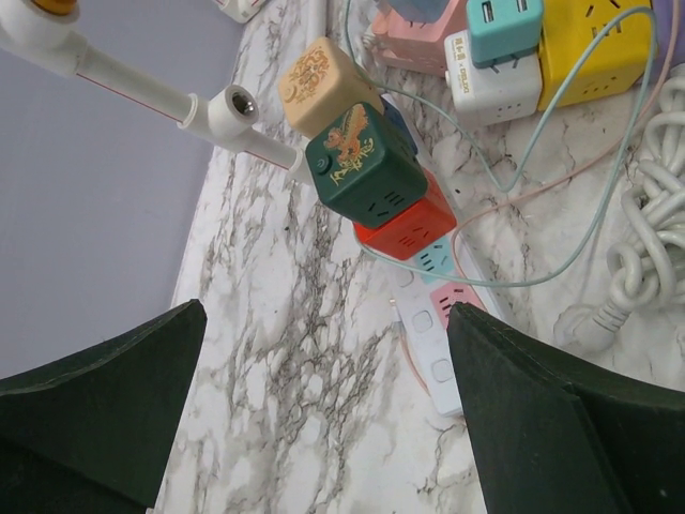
1. For this image, is the white power strip at pixel (434, 353) less than 6 inches away from the camera?
no
2. So how far away from us is the red cube at pixel (412, 230) in this picture? Roughly is fine. Say it as you would aloud.
thirteen inches
3. What's the range from the camera to point (162, 54)? Roughly is fine. Say it as you would aloud.
twenty-five inches
4. From where this photo was taken, how far away is the green cube at pixel (364, 171)? Roughly is fine. Say it as you would aloud.
ten inches
5. Give me the depth of point (284, 275). Roughly is fine. Say it as you would aloud.
twenty inches
6. What's the depth of point (275, 344) in this frame? Roughly is fine. Say it as you would aloud.
nineteen inches
7. Kindly provide the distance between the green cube at pixel (364, 171) and the white power strip at pixel (434, 353). Roughly is fine. Say it as you would aloud.
six inches
8. What's the distance from my viewpoint to point (411, 166)? Roughly is fine. Say it as you would aloud.
eleven inches
